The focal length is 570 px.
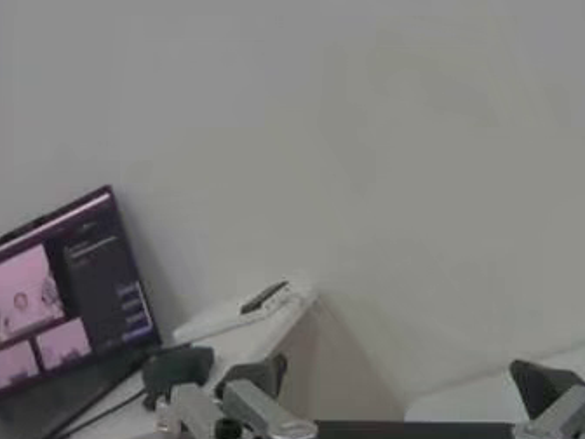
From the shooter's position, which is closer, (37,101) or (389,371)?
(389,371)

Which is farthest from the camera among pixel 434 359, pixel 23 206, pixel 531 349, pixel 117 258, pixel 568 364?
pixel 23 206

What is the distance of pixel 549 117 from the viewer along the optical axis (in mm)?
660

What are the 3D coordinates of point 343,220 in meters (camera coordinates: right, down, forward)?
(0.072, 0.001, 0.783)

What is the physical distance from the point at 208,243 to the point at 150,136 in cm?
17.3

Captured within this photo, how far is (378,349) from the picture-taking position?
803mm

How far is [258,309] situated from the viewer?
746 millimetres

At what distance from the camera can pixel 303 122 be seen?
0.78 meters

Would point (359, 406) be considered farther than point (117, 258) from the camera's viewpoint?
No

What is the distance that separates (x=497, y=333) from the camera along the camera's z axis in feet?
2.41

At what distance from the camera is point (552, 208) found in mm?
679

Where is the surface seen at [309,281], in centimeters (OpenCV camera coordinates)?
(2.6, 8.8, 82.0)

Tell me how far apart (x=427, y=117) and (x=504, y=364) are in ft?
1.14

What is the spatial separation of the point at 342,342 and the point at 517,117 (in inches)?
15.48

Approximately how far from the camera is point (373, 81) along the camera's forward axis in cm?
72.9

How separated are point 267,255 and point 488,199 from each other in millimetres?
321

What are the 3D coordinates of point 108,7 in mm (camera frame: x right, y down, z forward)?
(-251, -293, 843)

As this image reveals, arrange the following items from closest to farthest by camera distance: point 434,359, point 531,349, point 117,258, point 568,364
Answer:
1. point 568,364
2. point 531,349
3. point 434,359
4. point 117,258

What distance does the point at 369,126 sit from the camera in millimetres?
743

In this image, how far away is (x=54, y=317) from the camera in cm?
94.5

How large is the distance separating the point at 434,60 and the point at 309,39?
6.52 inches

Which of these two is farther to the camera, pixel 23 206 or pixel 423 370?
pixel 23 206

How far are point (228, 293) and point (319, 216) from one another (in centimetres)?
18.9
